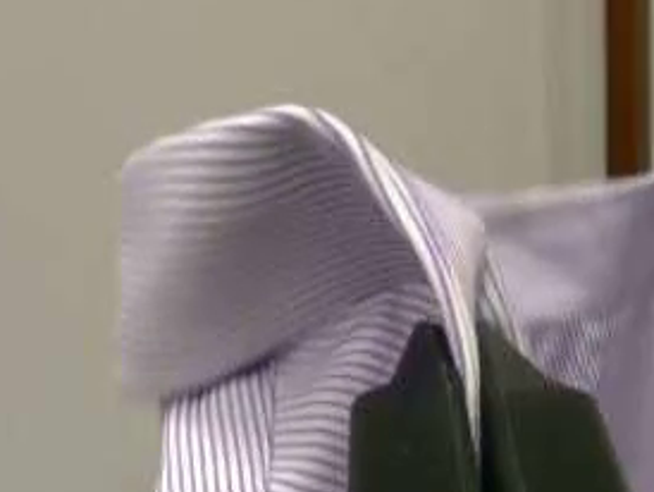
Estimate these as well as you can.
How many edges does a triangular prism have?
Nine

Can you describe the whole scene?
Two dark gripper fingers come up from the bottom of the view and hold a fold of striped, light purple fabric between them. The fabric flops over to the left and also extends off to the right. Behind it is a plain beige-grey surface, with a brown vertical strip near the upper right.

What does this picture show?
A dark two-fingered gripper is pinching a piece of striped, pale purple fabric in front of a plain wall-like surface.

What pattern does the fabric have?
It has thin, alternating light and purplish stripes.

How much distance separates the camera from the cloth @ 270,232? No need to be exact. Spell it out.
Sixteen centimetres

